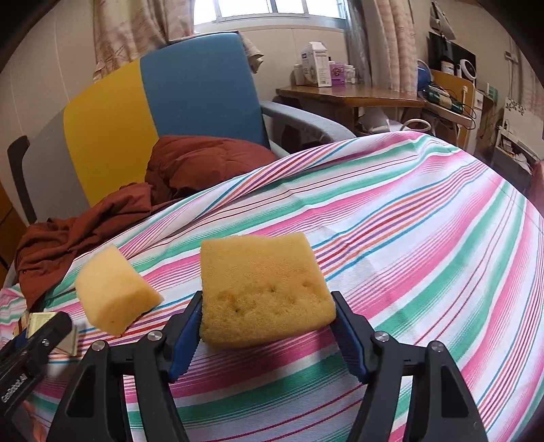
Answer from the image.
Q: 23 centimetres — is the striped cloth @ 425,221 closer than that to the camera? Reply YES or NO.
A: YES
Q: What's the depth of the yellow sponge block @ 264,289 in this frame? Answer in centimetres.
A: 10.3
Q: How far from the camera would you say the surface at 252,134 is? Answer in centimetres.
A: 68.0
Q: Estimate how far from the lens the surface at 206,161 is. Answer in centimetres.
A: 35.8
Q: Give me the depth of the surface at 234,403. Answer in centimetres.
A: 8.6
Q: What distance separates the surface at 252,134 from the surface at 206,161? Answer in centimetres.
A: 39.8
